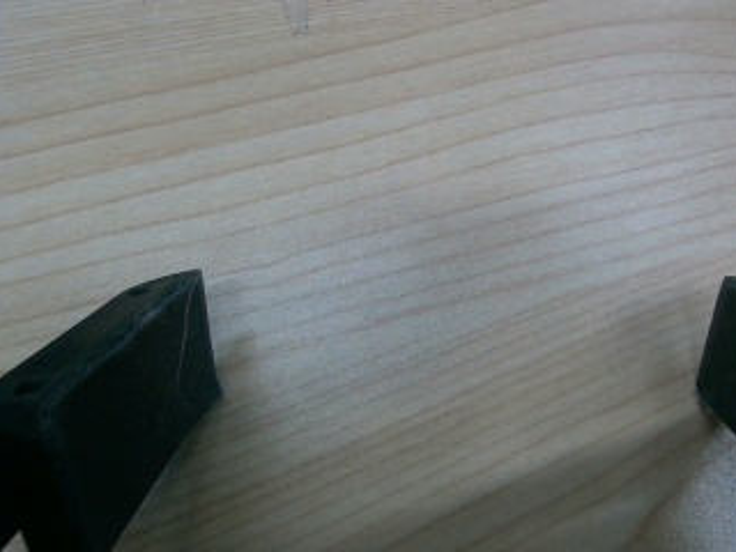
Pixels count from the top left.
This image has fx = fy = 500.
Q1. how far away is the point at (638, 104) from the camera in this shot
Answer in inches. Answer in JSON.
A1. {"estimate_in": 4.8}

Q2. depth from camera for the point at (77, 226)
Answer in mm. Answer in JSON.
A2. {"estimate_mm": 118}

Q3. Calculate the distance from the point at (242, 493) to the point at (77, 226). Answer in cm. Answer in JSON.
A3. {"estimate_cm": 7.1}

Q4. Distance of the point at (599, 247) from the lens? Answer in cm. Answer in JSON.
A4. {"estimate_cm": 10.6}

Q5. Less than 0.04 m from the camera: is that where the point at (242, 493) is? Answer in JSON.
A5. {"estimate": false}

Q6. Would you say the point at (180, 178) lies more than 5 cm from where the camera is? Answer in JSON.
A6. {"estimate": true}

